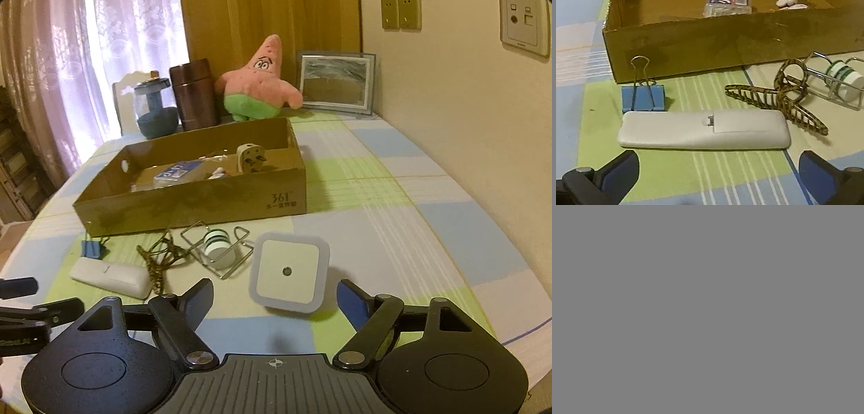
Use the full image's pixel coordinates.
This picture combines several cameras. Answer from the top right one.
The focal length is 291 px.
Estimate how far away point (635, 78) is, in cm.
29.9
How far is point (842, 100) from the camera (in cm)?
28.2
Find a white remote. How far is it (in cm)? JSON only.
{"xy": [704, 129], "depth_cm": 23.9}
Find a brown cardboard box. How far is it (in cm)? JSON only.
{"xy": [746, 41], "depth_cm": 29.9}
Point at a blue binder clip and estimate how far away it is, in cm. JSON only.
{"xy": [643, 97], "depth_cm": 26.6}
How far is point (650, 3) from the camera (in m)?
0.440
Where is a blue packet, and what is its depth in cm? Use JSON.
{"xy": [729, 2], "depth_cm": 35.1}
